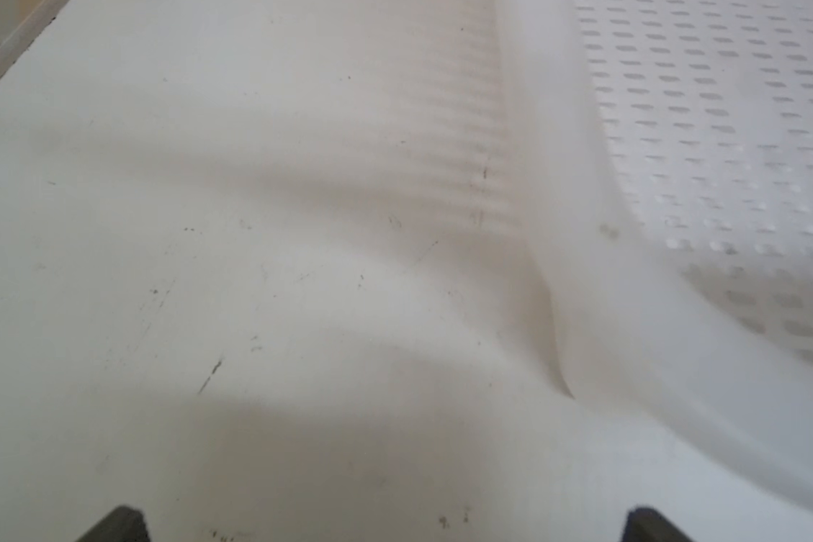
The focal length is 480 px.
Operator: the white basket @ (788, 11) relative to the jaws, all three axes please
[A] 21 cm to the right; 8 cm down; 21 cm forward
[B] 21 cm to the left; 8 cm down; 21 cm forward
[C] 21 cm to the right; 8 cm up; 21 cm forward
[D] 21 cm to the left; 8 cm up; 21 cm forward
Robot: C
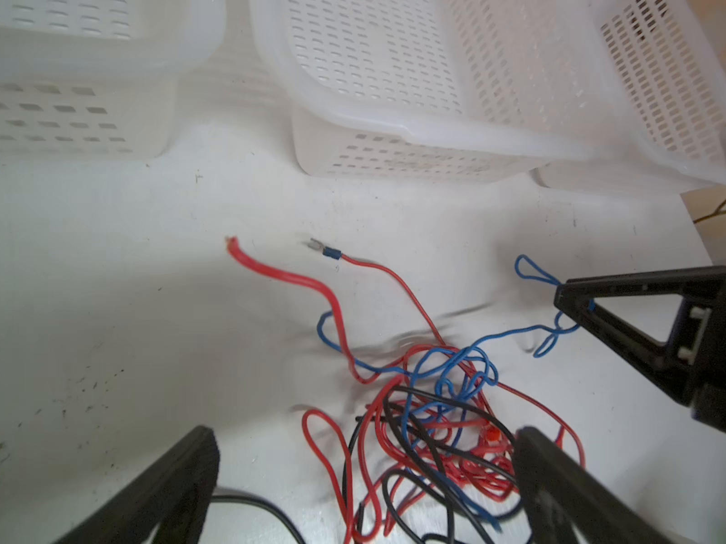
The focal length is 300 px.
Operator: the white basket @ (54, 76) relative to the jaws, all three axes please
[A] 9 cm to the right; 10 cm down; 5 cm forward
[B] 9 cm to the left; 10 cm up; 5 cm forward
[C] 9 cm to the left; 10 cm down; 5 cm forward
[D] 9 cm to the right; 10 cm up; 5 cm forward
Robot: B
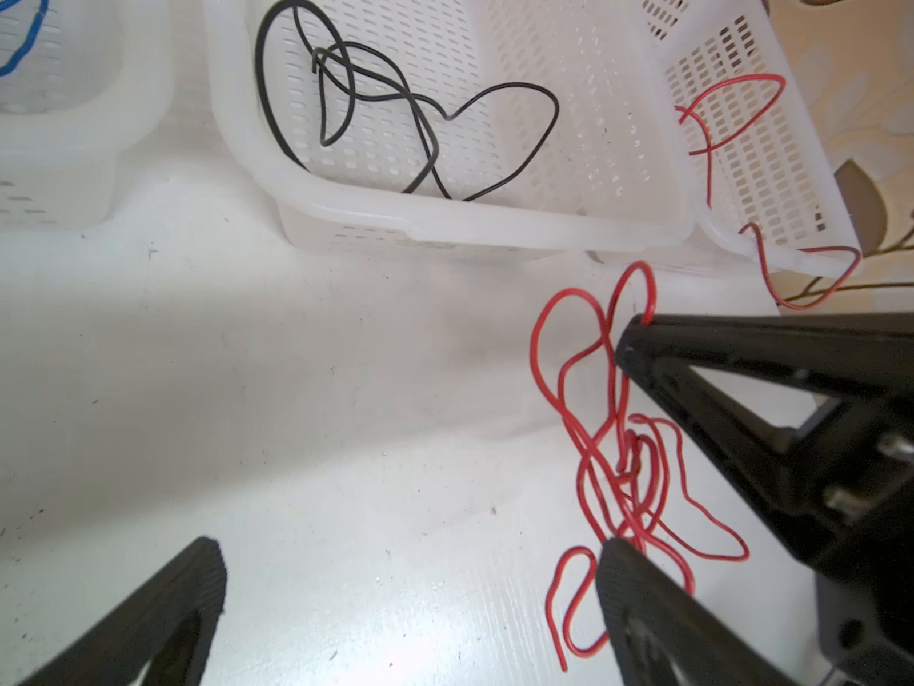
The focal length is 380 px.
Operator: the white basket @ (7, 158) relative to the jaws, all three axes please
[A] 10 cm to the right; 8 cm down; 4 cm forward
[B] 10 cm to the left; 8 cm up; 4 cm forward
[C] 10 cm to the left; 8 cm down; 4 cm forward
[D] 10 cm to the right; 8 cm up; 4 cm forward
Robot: B
